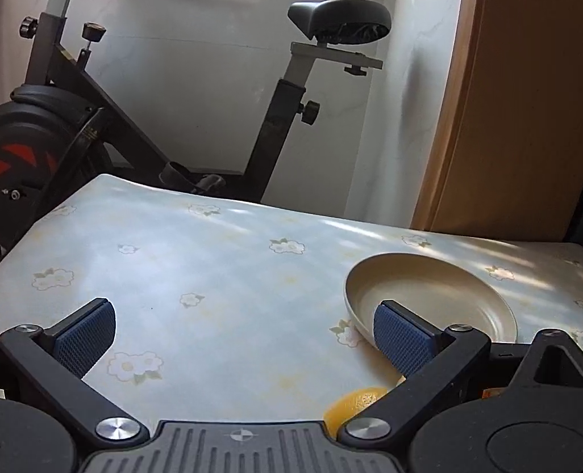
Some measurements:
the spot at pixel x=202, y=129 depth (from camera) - 118.8 cm
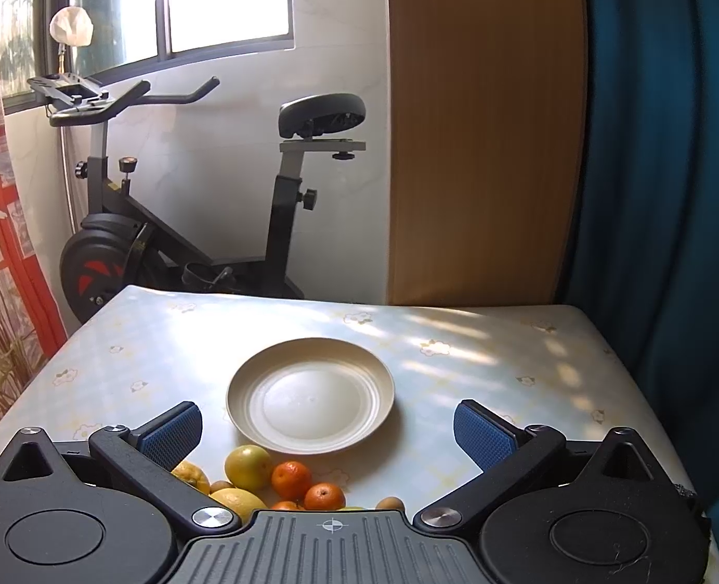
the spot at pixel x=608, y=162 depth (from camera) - 51.1 cm
